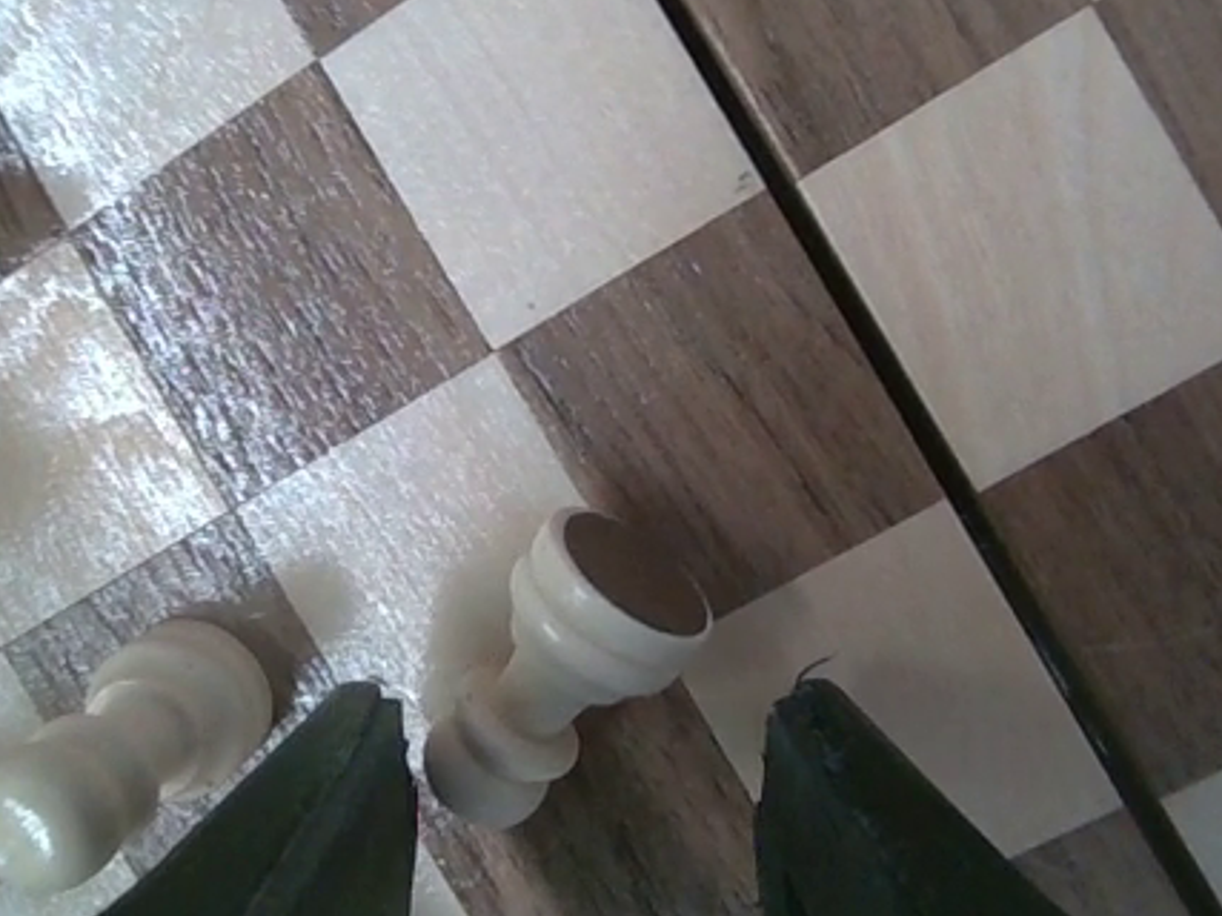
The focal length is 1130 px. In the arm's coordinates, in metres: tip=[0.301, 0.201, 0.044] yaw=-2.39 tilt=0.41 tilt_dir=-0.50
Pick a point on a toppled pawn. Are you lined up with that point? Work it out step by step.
Toppled pawn: at (611, 616)
Where the gripper would land: (582, 739)
Error right in the image ~ 0.004 m
Error up in the image ~ 0.014 m
Image right, in the arm's axes = (cos(yaw), sin(yaw)) = (cos(-2.39), sin(-2.39)) = (-0.731, -0.683)
Image up, in the arm's axes = (-sin(yaw), cos(yaw)) = (0.683, -0.731)
Move = error right * image right + error up * image up = 0.004 * (-0.731, -0.683) + 0.014 * (0.683, -0.731) = (0.007, -0.013) m
Goal = tip + move = (0.301, 0.201) + (0.007, -0.013) = (0.308, 0.188) m
Distance to move = sqrt(0.007**2 + (-0.013)**2) = 0.015 m
Lined up (within 0.02 m)? 0.015 < 0.02, so yes
